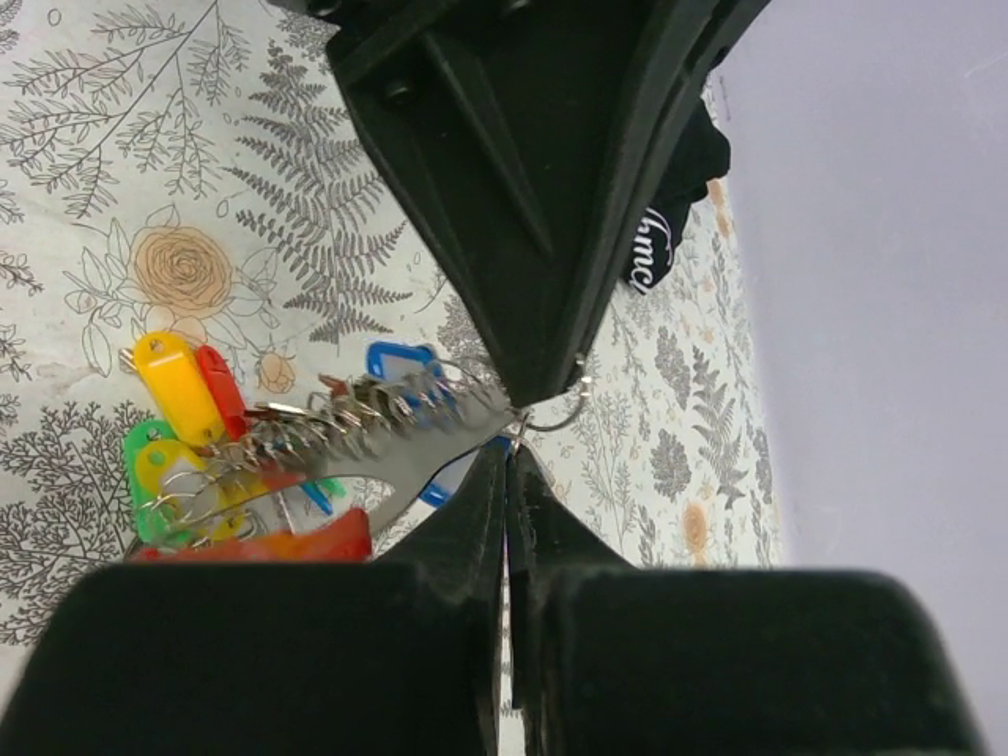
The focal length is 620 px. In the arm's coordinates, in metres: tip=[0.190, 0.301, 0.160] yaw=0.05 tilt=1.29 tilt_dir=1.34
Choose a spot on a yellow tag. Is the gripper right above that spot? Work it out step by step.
Yellow tag: pixel (191, 416)
Going straight down, the gripper lands at: (438, 474)
Gap right in the picture ≈ -0.039 m
Gap up in the picture ≈ 0.026 m
Picture right, in the arm's axes = (cos(yaw), sin(yaw)) = (cos(0.05), sin(0.05)) = (0.999, 0.050)
Picture up, in the arm's axes = (-sin(yaw), cos(yaw)) = (-0.050, 0.999)
Move = gap right * picture right + gap up * picture up = -0.039 * (0.999, 0.050) + 0.026 * (-0.050, 0.999) = (-0.040, 0.024) m
New position = tip + move = (0.190, 0.301) + (-0.040, 0.024) = (0.150, 0.325) m
Length of the move = sqrt((-0.040)^2 + 0.024^2) = 0.047 m
Lined up (within 0.02 m)? 0.047 >= 0.02, so no
